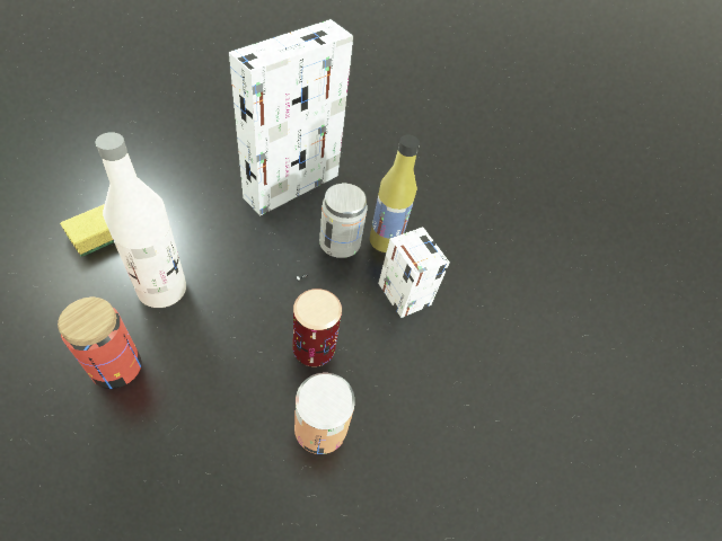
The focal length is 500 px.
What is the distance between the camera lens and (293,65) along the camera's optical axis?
0.739m

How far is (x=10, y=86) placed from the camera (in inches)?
41.72

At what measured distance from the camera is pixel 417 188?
102.3cm

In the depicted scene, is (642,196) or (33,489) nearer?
(33,489)

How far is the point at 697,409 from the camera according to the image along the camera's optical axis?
80.0cm

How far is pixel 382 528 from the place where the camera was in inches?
25.38

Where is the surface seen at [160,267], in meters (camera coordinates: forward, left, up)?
(0.721, 0.288, 0.004)

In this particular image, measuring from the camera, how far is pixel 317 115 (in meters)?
0.849

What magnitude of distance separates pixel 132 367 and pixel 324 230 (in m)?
0.362

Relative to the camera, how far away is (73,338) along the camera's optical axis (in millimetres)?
596

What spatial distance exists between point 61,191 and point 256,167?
1.238ft

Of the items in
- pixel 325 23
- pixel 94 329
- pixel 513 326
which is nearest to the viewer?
pixel 94 329

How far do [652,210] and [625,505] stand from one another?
0.642 m

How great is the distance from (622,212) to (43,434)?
109.9 cm

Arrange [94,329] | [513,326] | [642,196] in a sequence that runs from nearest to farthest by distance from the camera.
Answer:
1. [94,329]
2. [513,326]
3. [642,196]

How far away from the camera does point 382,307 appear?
84.4cm

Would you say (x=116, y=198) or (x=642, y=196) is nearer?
(x=116, y=198)

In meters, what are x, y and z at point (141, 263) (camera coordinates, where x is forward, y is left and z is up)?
(0.698, 0.306, 0.010)

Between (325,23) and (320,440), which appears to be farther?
(325,23)

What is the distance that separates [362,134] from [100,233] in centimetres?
56.7

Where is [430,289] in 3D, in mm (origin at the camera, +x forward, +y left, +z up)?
(802, -111, -30)

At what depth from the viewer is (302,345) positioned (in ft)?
2.346

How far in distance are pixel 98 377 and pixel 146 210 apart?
235 millimetres
